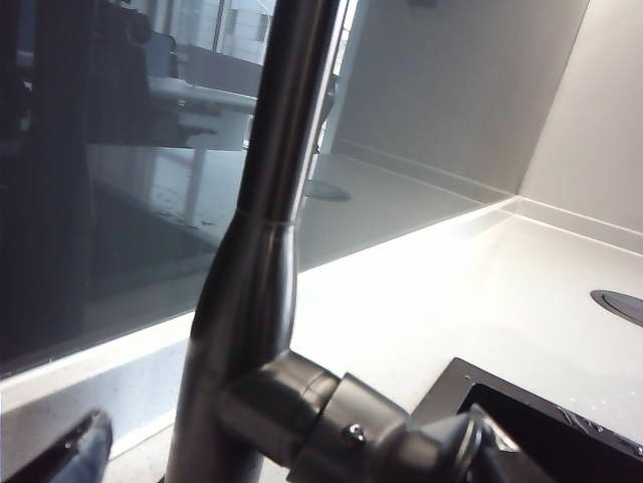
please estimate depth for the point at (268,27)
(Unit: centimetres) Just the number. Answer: 26.3
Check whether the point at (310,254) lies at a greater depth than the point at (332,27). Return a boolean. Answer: True
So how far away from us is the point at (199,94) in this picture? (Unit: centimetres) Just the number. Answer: 23.8
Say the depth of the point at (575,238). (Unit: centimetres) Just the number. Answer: 114.5
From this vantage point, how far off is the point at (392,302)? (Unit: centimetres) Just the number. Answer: 50.4
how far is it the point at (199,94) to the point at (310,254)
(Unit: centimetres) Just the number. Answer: 20.1
